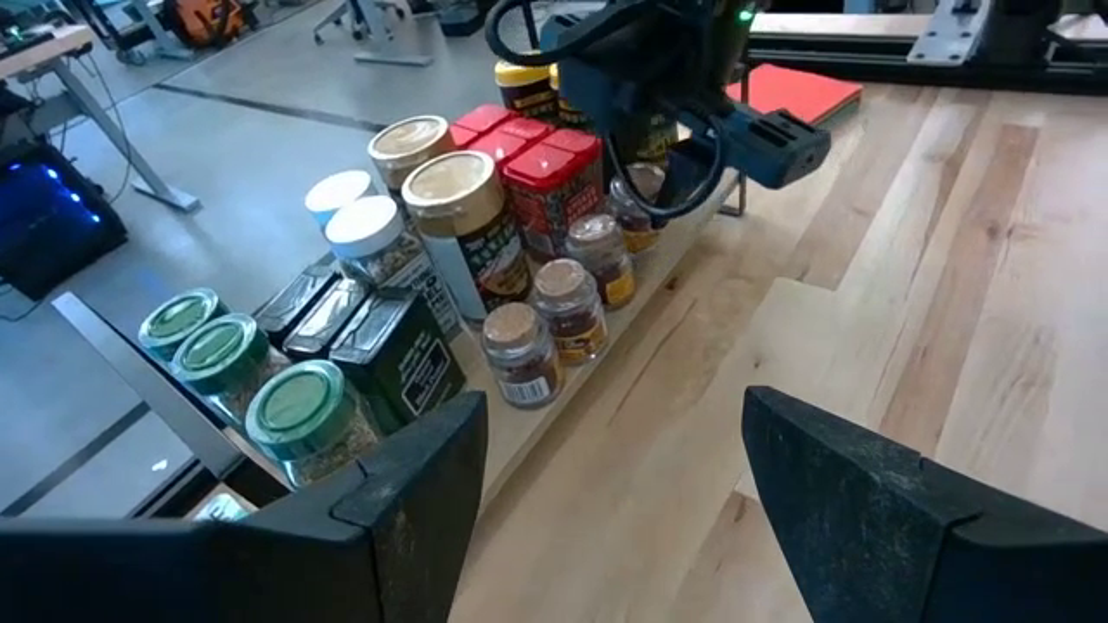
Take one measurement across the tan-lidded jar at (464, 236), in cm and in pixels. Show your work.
Physical size ≈ 5.6 cm
Opposite edges: (428, 253), (511, 215)
Size in pixels = √((511 − 428)² + (253 − 215)²) = 91 px
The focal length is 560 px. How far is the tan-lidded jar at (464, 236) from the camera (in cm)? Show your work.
Depth = focal length × physical size ÷ size in pixels = 560 × 5.6 ÷ 91 = 34.5 cm
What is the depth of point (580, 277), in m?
0.325
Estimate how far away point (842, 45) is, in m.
0.657
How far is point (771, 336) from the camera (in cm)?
39.6
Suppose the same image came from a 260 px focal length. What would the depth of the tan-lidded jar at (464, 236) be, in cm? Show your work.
Depth = focal length × physical size ÷ size in pixels = 260 × 5.6 ÷ 91 = 16.0 cm
